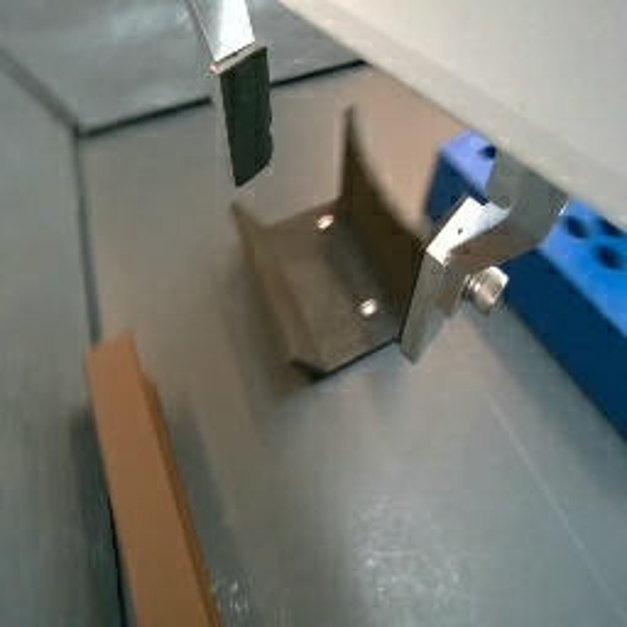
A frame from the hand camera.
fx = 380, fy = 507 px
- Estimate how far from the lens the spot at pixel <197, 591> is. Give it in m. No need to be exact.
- 0.17 meters.
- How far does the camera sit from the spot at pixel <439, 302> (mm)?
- 115 millimeters.
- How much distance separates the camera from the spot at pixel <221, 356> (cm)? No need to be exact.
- 28 centimeters.
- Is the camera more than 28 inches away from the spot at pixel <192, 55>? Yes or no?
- No.
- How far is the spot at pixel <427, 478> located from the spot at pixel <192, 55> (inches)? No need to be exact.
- 16 inches.
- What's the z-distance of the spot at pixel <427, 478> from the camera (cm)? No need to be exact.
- 24 centimeters.
